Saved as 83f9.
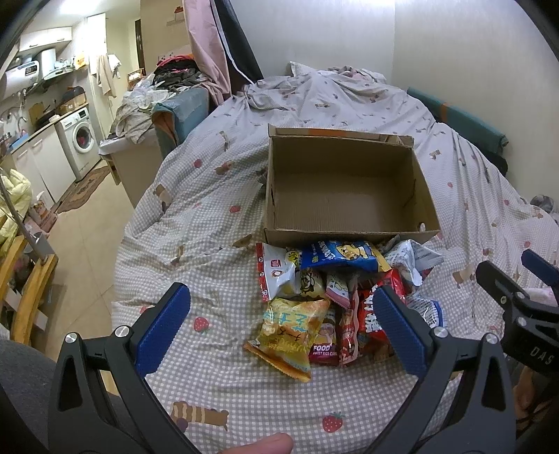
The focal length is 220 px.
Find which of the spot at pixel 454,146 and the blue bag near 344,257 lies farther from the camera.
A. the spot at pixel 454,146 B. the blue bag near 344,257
A. the spot at pixel 454,146
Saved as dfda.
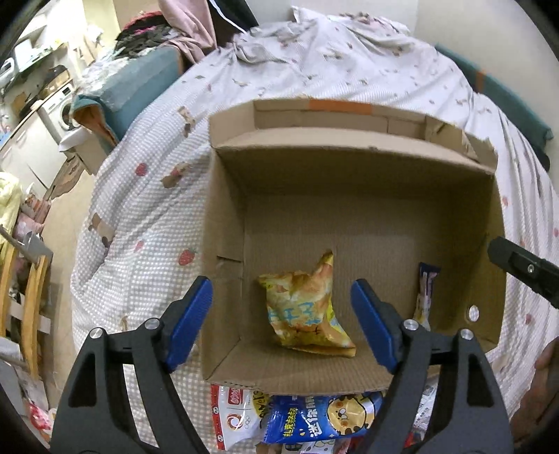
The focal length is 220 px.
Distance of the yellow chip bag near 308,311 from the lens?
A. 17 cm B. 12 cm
A. 17 cm
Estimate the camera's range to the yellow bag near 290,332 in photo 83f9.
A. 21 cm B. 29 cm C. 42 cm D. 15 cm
A. 21 cm
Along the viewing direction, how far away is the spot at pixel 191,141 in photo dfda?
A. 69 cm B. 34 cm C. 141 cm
B. 34 cm
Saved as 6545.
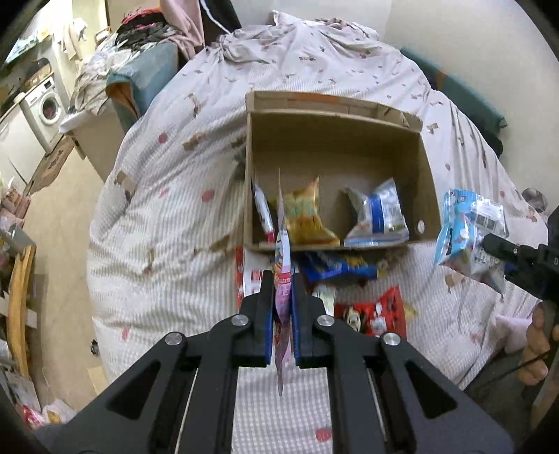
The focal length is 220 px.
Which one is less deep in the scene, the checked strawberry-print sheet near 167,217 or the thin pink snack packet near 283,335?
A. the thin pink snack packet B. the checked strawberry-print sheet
A. the thin pink snack packet
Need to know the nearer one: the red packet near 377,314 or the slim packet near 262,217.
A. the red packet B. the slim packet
A. the red packet
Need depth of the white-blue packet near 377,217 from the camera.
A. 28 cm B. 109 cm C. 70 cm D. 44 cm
A. 28 cm
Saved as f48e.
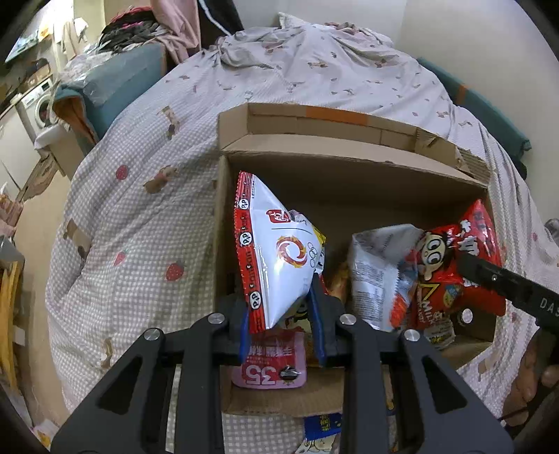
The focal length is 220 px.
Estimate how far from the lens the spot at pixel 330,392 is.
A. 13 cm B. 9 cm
A. 13 cm
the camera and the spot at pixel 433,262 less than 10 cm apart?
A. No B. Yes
A. No
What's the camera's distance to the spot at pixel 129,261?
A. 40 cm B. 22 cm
B. 22 cm
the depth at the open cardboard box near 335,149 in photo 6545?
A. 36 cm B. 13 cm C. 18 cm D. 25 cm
A. 36 cm
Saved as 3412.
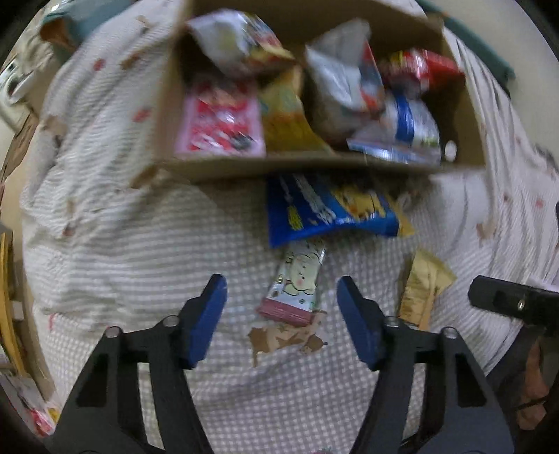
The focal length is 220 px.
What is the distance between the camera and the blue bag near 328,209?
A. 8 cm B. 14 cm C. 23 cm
B. 14 cm
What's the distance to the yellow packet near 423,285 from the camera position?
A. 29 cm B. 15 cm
B. 15 cm
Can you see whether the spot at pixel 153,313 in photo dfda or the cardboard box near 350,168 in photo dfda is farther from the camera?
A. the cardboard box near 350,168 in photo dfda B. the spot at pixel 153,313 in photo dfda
B. the spot at pixel 153,313 in photo dfda
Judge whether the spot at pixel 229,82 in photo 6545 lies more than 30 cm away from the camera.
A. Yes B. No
A. Yes
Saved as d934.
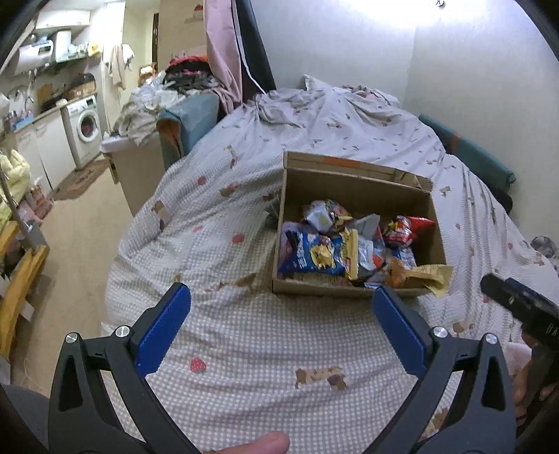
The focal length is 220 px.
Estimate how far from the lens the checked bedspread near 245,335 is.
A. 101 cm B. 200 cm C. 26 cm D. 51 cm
C. 26 cm
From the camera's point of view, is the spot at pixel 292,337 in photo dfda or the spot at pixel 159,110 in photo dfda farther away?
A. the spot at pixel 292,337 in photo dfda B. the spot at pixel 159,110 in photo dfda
B. the spot at pixel 159,110 in photo dfda
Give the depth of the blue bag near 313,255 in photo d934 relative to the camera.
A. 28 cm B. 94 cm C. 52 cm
A. 28 cm
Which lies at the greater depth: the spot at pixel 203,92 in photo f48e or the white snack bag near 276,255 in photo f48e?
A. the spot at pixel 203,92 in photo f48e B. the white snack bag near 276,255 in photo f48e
A. the spot at pixel 203,92 in photo f48e
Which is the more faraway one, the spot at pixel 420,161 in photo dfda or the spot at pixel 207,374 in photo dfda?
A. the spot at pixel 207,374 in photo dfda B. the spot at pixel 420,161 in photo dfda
B. the spot at pixel 420,161 in photo dfda
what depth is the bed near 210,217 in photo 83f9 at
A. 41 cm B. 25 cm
A. 41 cm
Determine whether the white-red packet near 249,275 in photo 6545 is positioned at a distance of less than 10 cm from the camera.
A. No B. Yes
A. No
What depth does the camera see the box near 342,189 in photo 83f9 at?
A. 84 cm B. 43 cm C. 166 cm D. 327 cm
B. 43 cm
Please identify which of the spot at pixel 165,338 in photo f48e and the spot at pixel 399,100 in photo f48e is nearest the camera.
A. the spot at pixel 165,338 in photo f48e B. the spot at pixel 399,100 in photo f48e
A. the spot at pixel 165,338 in photo f48e
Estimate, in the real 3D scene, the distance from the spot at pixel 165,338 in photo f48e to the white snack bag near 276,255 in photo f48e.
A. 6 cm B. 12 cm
A. 6 cm
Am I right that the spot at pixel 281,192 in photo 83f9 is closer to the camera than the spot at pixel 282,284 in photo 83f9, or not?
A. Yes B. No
B. No
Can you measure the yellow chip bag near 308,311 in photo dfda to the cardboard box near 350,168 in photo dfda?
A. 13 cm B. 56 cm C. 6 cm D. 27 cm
A. 13 cm
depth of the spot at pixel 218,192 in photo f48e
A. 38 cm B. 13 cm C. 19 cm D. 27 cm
B. 13 cm
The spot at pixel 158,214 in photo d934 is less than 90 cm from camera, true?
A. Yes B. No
A. Yes
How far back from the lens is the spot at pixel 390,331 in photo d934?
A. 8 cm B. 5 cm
A. 8 cm
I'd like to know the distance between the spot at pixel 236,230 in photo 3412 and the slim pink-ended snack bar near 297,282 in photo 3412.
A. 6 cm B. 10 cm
A. 6 cm
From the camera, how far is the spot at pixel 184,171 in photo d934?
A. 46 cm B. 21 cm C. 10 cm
A. 46 cm
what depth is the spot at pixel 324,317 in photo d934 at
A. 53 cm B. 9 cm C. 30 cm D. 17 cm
C. 30 cm
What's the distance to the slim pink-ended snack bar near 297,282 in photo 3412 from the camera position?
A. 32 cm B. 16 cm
B. 16 cm
